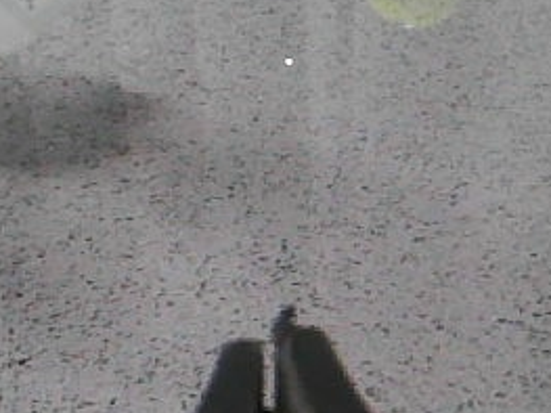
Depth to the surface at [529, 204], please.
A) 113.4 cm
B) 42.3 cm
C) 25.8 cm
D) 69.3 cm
B) 42.3 cm
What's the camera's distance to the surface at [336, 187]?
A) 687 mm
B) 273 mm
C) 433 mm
C) 433 mm
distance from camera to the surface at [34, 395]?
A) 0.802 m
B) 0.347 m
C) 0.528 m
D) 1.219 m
B) 0.347 m
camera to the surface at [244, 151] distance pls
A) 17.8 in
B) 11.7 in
A) 17.8 in
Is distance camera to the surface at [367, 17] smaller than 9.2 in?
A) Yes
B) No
B) No
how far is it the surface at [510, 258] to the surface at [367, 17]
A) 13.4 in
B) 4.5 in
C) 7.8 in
C) 7.8 in
